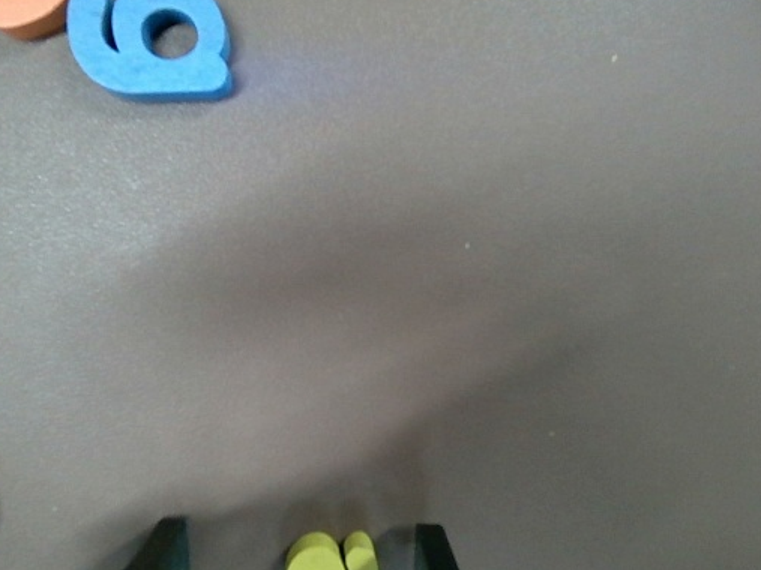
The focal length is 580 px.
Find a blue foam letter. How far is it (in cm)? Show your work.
Location: (131, 71)
Edge pixels: (69, 39), (228, 39)
Span in pixels = 228 − 69 = 159 px
True span ≈ 3.4 cm
Depth = focal length × true span ÷ span in pixels = 580 × 3.4 ÷ 159 = 12.4 cm
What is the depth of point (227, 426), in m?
0.148
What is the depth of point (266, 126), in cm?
13.7
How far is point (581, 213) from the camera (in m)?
0.149
